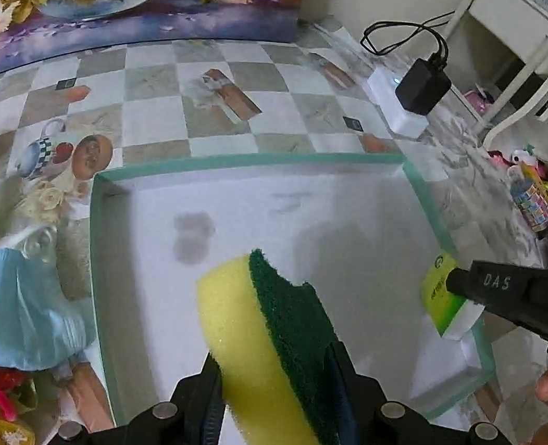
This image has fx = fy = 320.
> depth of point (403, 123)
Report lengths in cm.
Roughly 37.6 centimetres
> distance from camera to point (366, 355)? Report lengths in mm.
Roughly 221 millimetres
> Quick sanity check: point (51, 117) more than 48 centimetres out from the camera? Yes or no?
No
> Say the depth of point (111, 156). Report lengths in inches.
Roughly 10.1 inches
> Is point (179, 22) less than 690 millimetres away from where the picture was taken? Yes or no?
Yes
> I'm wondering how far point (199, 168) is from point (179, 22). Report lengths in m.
Roughly 0.273 metres
